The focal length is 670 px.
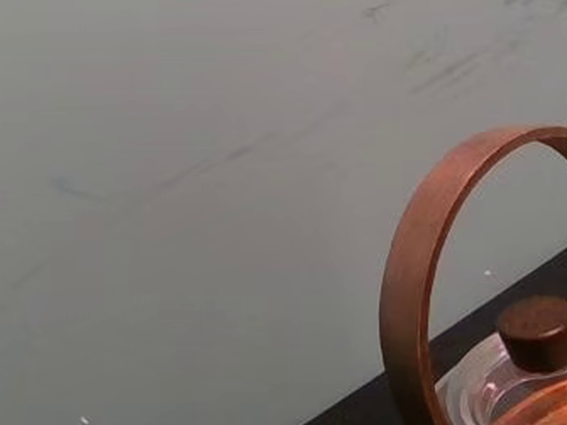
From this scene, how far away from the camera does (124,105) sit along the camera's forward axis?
1.243 feet

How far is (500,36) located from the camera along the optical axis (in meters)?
0.44

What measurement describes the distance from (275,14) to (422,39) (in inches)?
3.92

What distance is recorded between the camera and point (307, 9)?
1.303 ft

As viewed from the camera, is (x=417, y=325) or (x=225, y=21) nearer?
(x=417, y=325)

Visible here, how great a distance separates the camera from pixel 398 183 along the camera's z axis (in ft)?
1.45

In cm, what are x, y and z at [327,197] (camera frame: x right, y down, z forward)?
(2.8, -1.0, 42.7)

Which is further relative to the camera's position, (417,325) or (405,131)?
(405,131)

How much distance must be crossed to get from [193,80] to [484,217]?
218mm

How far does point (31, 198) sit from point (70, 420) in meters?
0.14

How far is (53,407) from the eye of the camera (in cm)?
40.7

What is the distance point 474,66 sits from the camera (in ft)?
1.45

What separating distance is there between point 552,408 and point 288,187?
0.742 ft

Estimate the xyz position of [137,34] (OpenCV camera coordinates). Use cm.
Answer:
(-8.2, -10.1, 37.2)

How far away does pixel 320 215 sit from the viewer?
1.402 feet

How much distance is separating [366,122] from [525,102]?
120 millimetres

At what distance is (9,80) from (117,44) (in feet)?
0.20

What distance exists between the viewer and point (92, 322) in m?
0.40

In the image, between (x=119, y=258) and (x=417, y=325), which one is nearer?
(x=417, y=325)

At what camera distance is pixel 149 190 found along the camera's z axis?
39.3 centimetres

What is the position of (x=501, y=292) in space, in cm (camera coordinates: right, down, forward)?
(15.2, 5.5, 47.7)
